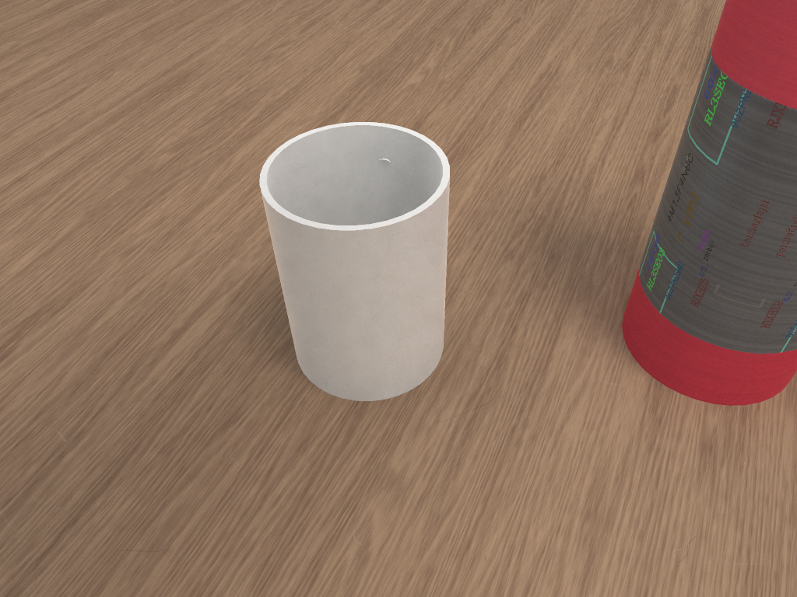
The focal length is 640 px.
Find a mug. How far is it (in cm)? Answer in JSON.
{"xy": [361, 273], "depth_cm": 26.2}
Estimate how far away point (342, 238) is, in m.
0.249
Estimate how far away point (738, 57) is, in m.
0.226
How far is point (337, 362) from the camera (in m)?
0.305
